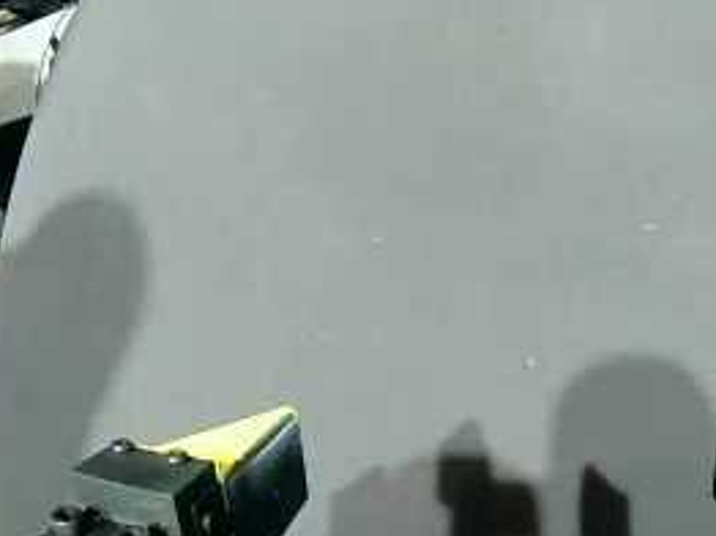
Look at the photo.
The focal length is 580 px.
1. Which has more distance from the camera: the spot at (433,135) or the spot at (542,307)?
the spot at (433,135)
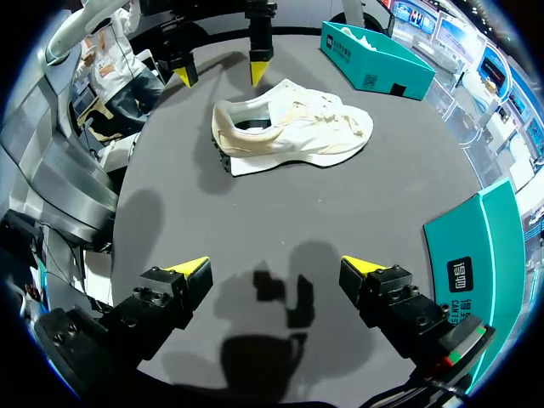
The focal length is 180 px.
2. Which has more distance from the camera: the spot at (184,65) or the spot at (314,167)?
the spot at (314,167)
